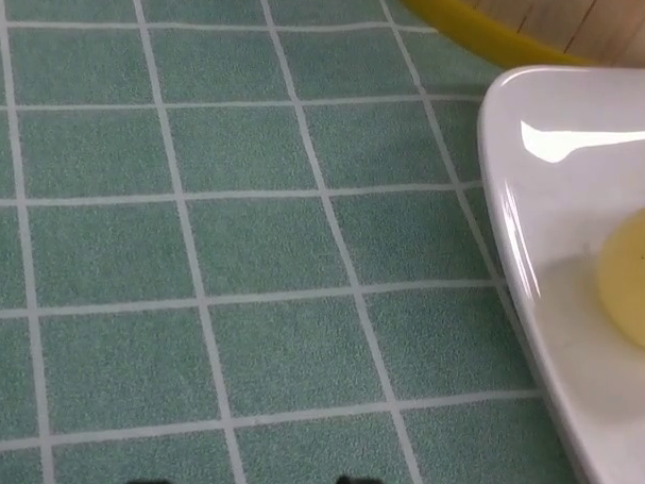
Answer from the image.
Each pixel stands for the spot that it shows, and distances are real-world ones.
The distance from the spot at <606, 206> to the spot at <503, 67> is 77 mm.
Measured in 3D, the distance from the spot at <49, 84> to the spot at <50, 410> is 125 mm.
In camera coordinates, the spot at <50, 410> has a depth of 249 mm.
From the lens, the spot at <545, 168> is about 337 mm away.
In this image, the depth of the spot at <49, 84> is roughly 323 mm.
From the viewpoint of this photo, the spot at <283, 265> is 300 mm away.
